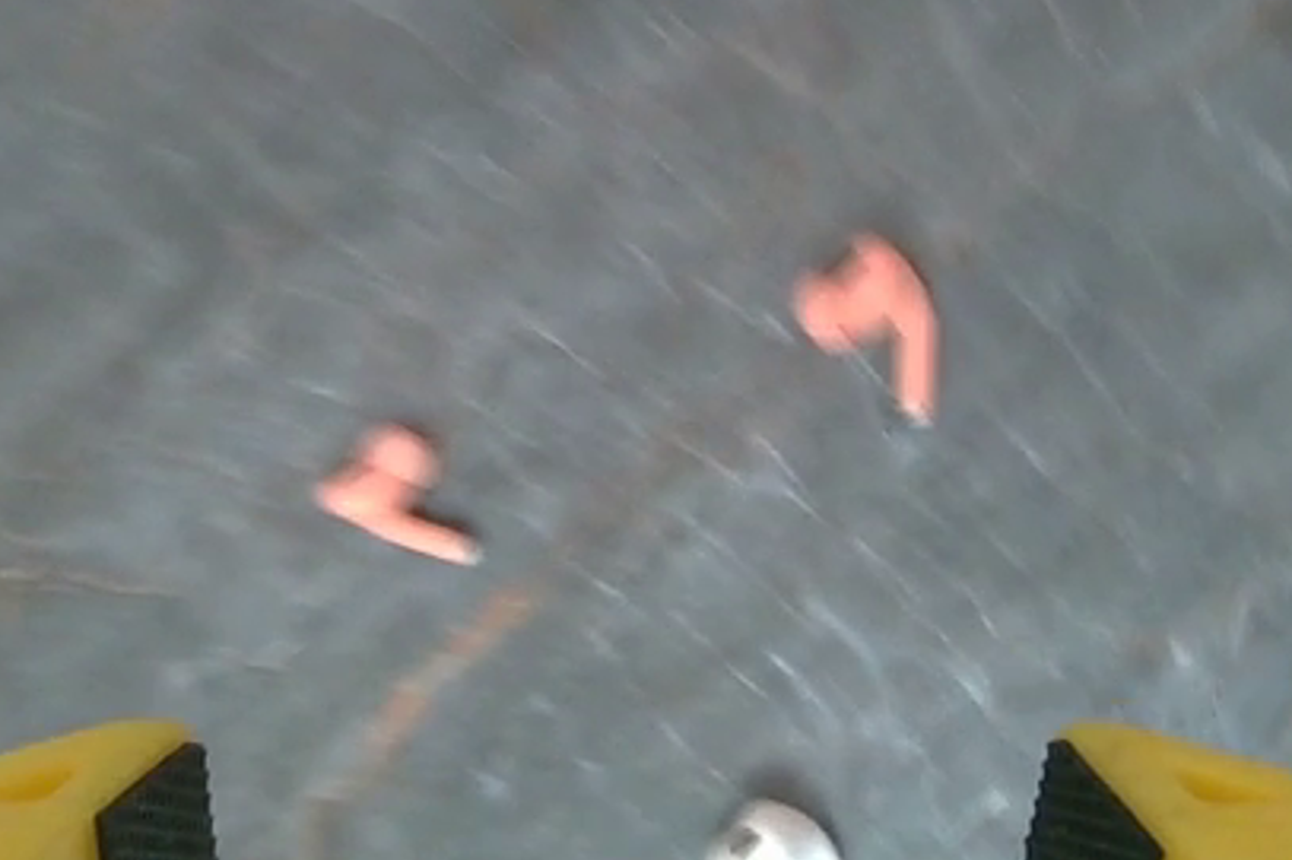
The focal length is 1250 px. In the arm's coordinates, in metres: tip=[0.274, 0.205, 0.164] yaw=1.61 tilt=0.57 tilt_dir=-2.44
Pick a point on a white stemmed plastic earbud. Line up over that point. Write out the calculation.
White stemmed plastic earbud: at (769, 848)
Spot straight below the gripper: (904, 493)
Offset right in the image ≈ -0.024 m
Offset up in the image ≈ -0.067 m
Image right, in the arm's axes = (cos(yaw), sin(yaw)) = (cos(1.61), sin(1.61)) = (-0.039, 0.999)
Image up, in the arm's axes = (-sin(yaw), cos(yaw)) = (-0.999, -0.039)
Move = offset right × image right + offset up × image up = -0.024 × (-0.039, 0.999) + (-0.067) × (-0.999, -0.039) = (0.068, -0.021) m
Goal = tip + move = (0.274, 0.205) + (0.068, -0.021) = (0.342, 0.184) m
Length of the move = √(0.068² + (-0.021)²) = 0.071 m
Already lined up (within 0.02 m)? 0.071 ≥ 0.02, so no
